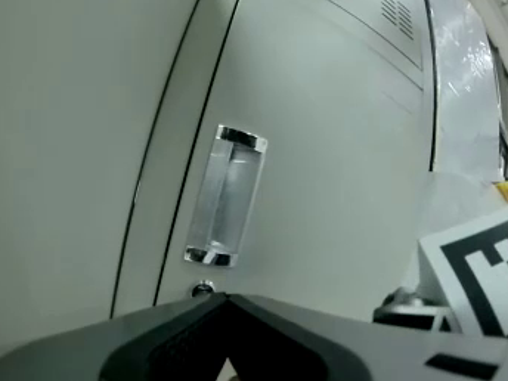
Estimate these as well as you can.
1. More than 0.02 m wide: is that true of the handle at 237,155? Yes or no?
yes
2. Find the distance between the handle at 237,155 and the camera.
Around 17.1 cm.
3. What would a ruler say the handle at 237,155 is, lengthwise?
It's about 10.6 cm long.
